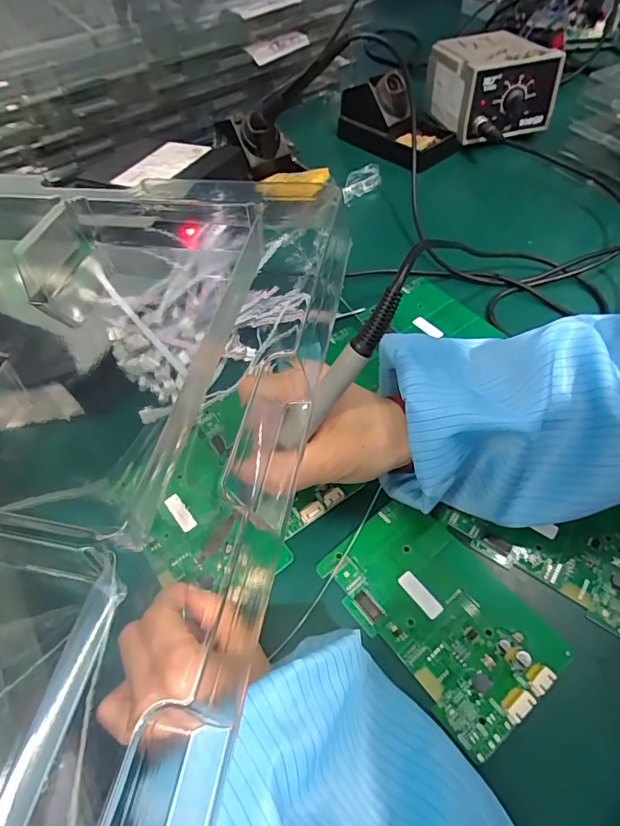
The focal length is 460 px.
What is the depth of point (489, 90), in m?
0.552
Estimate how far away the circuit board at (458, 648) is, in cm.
27.9
